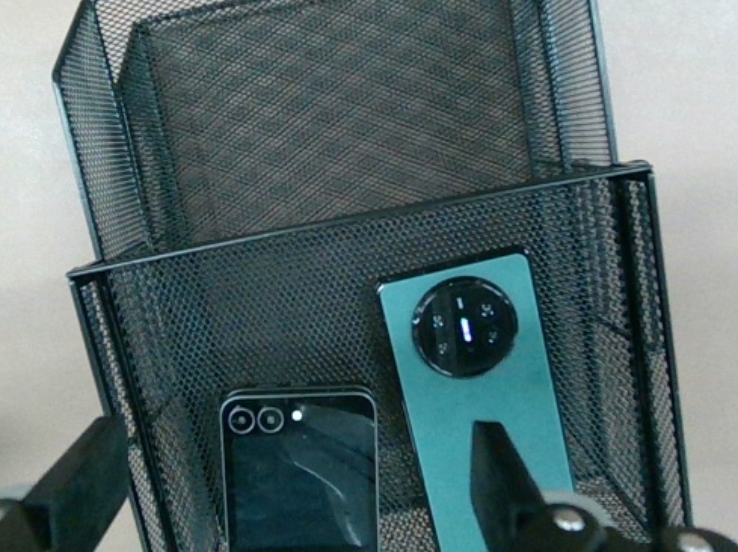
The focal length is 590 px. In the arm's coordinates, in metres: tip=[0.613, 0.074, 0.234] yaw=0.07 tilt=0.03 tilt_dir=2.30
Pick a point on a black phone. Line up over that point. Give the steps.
Black phone: pixel (301, 472)
Spot straight below the gripper: (330, 277)
Gap right in the image: about -0.011 m
Gap up in the image: about -0.069 m
Image right, in the arm's axes = (cos(yaw), sin(yaw)) = (cos(0.07), sin(0.07)) = (0.998, 0.070)
Image up, in the arm's axes = (-sin(yaw), cos(yaw)) = (-0.070, 0.998)
Move = gap right * image right + gap up * image up = -0.011 * (0.998, 0.070) + (-0.069) * (-0.070, 0.998) = (-0.006, -0.070) m
New position = tip + move = (0.613, 0.074) + (-0.006, -0.070) = (0.607, 0.004) m
Length of the move = sqrt((-0.006)^2 + (-0.070)^2) = 0.070 m
Lined up before the move (within 0.02 m)? 0.070 >= 0.02, so no
